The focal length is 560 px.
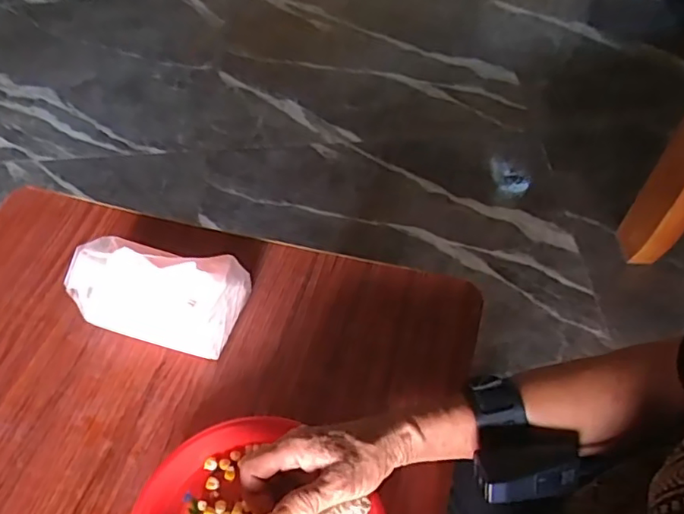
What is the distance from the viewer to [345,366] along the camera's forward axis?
1.778 ft

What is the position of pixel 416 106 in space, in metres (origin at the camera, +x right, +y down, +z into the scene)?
(0.215, -0.450, 1.761)

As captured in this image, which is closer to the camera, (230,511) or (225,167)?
(230,511)

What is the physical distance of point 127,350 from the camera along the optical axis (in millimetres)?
558

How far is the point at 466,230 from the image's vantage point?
1367mm

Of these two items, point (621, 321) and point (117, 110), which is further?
point (117, 110)

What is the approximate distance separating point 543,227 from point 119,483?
44.12 inches

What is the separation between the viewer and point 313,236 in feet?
4.445

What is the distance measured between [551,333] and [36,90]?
5.638ft

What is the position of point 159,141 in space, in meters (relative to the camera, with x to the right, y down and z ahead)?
(-0.526, -0.329, 1.581)

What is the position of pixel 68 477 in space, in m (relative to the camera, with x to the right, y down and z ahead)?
(-0.247, 0.200, 0.475)

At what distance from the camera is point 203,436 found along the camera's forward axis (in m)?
0.479

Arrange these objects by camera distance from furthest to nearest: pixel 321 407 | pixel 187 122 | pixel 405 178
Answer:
pixel 187 122, pixel 405 178, pixel 321 407

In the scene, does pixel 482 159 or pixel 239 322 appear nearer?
pixel 239 322

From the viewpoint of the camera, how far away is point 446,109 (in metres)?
1.784

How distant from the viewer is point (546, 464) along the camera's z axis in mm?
406

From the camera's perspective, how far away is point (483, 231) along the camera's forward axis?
4.476 feet

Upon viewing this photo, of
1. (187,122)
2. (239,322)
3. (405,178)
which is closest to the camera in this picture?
(239,322)

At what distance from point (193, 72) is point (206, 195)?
661 mm

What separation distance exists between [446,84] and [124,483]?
166.3 cm

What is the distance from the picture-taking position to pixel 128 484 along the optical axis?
18.61 inches

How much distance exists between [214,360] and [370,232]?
833 mm

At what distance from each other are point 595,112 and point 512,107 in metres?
0.236
